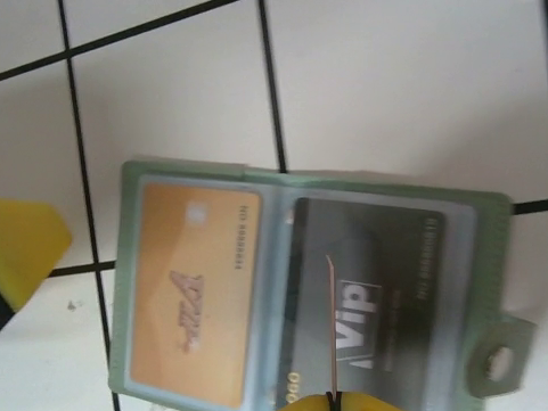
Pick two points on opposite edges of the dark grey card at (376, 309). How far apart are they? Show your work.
Real size ≈ 5.4 cm
Edge pixels: (286, 301), (433, 315)
Size in pixels = √((433 − 286)² + (315 − 301)²) = 148 px
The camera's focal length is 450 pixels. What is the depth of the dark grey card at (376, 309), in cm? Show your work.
Distance = focal length × real size / size in pixels = 450 × 5.4 / 148 = 16.4 cm
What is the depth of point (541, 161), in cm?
14.6
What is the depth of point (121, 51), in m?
0.20
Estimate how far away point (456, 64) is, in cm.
15.3
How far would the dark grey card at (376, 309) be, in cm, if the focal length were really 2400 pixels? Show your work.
Distance = focal length × real size / size in pixels = 2400 × 5.4 / 148 = 87.6 cm
